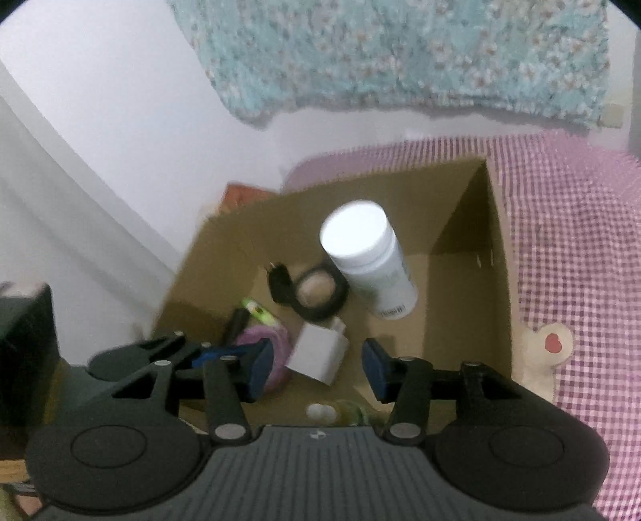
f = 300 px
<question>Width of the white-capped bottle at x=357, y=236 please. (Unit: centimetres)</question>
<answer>Roughly 4.5 centimeters</answer>
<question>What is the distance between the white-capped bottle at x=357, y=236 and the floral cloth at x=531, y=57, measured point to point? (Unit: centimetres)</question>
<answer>Roughly 72.2 centimeters</answer>
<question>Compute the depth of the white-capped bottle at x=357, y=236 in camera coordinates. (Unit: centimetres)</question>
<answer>Roughly 20.1 centimeters</answer>
